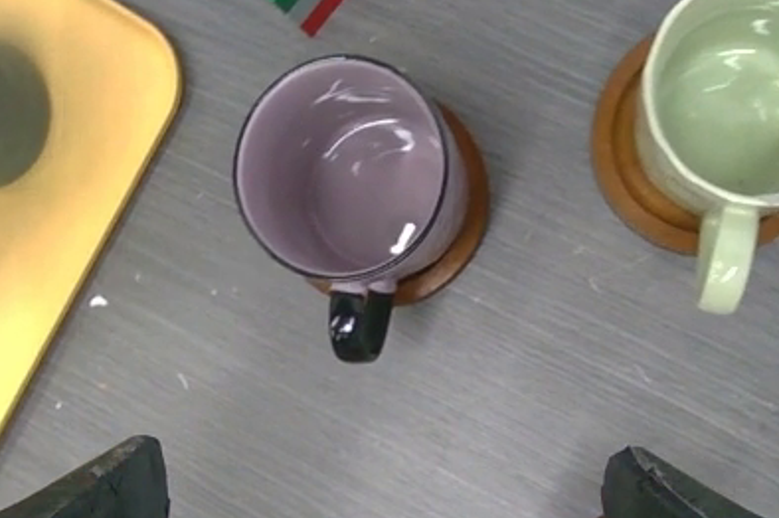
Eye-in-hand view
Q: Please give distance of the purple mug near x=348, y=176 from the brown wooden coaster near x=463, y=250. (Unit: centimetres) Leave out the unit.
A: 6.7
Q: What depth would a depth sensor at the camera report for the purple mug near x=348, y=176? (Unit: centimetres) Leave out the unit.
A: 42.1
